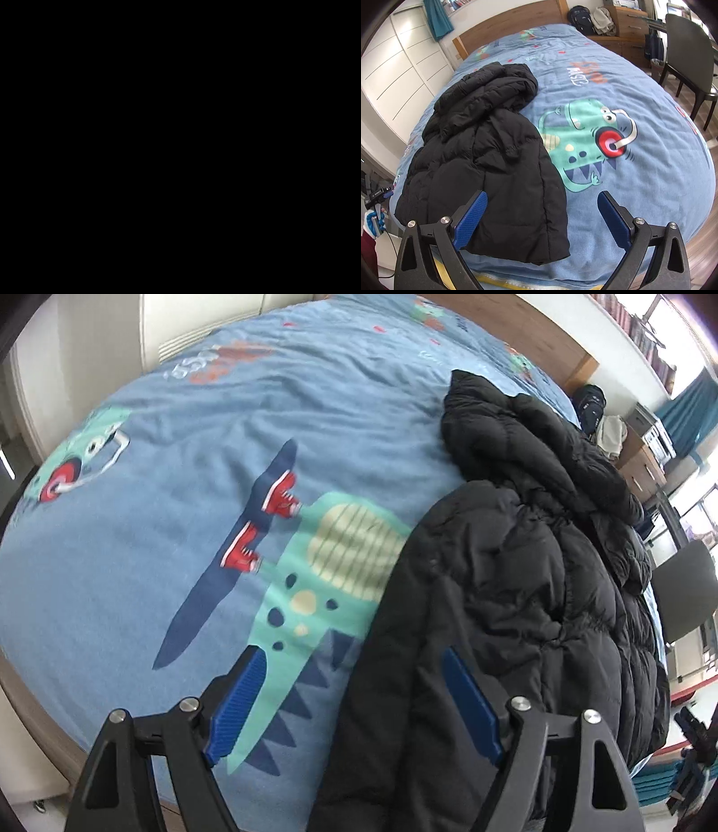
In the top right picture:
[request] distance the black puffer jacket located at 486,156 and the hood located at 499,89
(in m)
[reply] 0.176m.
[request] In terms of depth, which comes first from the camera: the wide bed located at 651,178 or the surface at 656,137?
[reply] The wide bed located at 651,178.
[request] How far is the surface at 498,226 from the wide bed located at 651,178 (m)?
[reply] 0.237m.
[request] Give me the range from the camera to the hood located at 499,89. (in m)
[reply] 0.298m.
[request] How much farther away does the surface at 552,262 sit than the surface at 527,245 (m)?
[reply] 0.025m.
[request] What is the depth value of the black puffer jacket located at 486,156 (m)?
[reply] 0.225m.
[request] Which is the more faraway one, the surface at 572,93 or the surface at 498,226?
[reply] The surface at 572,93.
[request] farther from camera: the surface at 472,101 or the surface at 562,48?
[reply] The surface at 562,48.
